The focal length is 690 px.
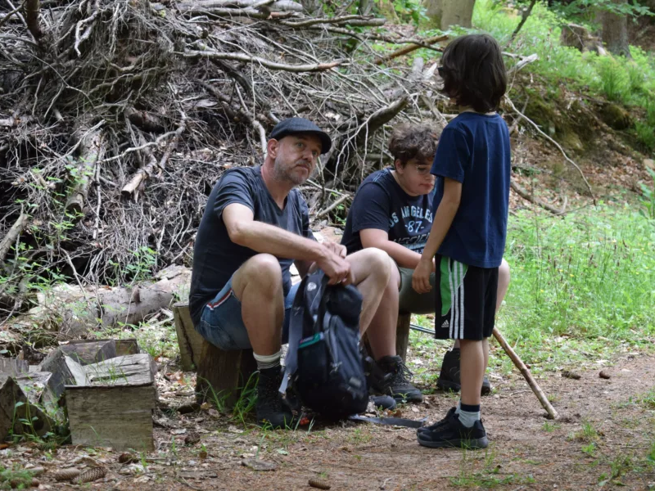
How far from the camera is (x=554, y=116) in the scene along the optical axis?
36.1 feet

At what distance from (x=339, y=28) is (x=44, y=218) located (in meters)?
4.12

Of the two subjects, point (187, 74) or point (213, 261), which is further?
point (187, 74)

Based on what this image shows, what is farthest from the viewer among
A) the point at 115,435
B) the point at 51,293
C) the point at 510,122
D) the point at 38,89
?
the point at 510,122

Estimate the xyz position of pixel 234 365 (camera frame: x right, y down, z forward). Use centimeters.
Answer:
(-46, 59, 341)

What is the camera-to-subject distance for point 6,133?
5.72m

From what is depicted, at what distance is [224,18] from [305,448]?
18.0 ft

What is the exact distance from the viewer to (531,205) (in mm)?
9119

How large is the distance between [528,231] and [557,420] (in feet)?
14.6

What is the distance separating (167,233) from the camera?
593 cm

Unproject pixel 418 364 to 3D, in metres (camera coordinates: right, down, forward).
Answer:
(0.60, 0.79, 4.57)

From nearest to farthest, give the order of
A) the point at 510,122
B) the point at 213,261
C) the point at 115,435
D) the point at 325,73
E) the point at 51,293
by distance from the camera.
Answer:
the point at 115,435, the point at 213,261, the point at 51,293, the point at 325,73, the point at 510,122

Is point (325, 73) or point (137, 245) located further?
point (325, 73)

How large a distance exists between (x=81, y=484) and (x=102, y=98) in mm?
4658

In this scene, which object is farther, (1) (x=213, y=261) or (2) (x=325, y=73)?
(2) (x=325, y=73)

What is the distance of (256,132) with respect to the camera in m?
6.77

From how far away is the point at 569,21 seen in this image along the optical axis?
11923 mm

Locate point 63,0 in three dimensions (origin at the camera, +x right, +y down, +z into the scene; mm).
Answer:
(-2557, -2375, 6621)

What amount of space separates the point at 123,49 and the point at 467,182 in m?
4.35

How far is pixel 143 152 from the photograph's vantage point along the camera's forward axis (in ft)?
20.0

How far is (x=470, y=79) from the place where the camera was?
278 cm

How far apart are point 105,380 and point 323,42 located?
19.3 feet

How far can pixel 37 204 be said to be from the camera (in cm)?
511
